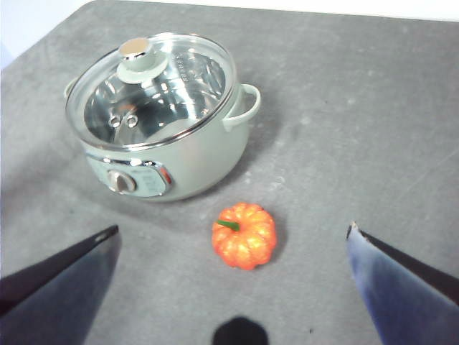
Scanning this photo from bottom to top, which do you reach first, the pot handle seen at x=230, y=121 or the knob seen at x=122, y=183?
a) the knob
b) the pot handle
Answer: a) the knob
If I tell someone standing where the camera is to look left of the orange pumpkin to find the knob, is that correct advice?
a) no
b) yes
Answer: b) yes
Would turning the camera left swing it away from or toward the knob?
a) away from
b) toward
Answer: b) toward
